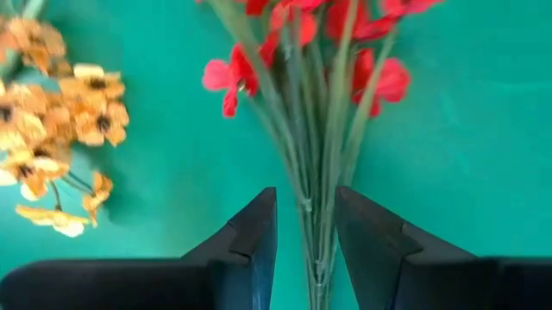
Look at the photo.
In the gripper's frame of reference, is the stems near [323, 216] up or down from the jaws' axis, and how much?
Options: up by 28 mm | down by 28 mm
down by 28 mm
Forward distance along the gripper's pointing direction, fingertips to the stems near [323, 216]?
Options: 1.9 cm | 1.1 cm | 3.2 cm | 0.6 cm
3.2 cm
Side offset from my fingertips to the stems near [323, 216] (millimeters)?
Right by 15 mm
